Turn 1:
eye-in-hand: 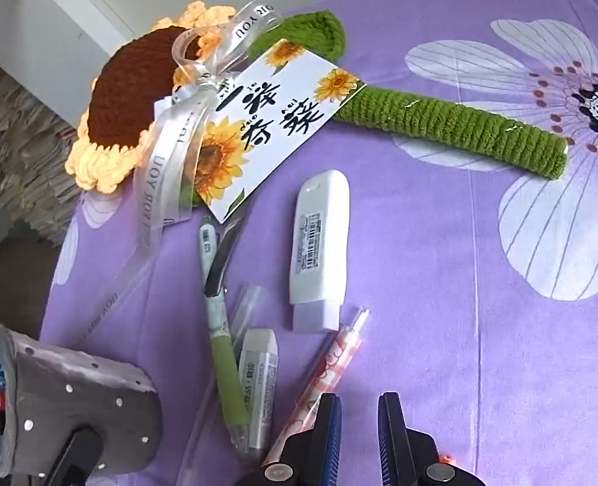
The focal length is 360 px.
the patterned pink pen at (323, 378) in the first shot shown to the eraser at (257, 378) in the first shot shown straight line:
1.3 inches
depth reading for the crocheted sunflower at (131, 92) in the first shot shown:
9.9 inches
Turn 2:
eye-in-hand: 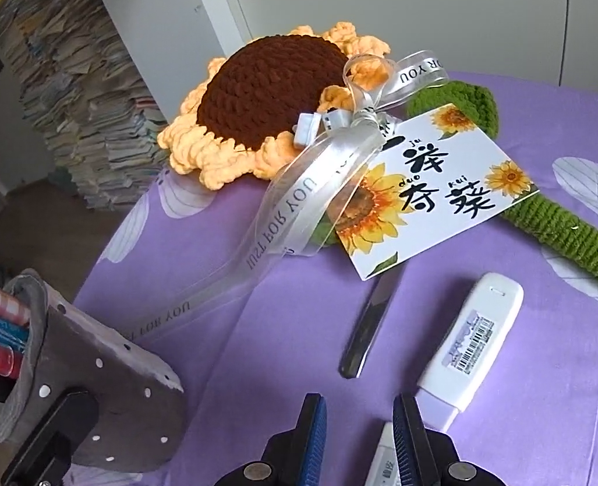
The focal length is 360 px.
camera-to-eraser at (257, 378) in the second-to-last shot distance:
6.0 inches
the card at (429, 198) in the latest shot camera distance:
7.2 inches
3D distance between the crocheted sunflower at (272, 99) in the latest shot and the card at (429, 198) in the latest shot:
5.4 inches
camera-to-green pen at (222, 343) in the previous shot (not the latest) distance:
6.3 inches
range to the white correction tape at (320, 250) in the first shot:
6.2 inches
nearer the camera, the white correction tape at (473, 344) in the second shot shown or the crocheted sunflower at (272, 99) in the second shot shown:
The white correction tape
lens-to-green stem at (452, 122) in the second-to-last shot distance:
6.2 inches
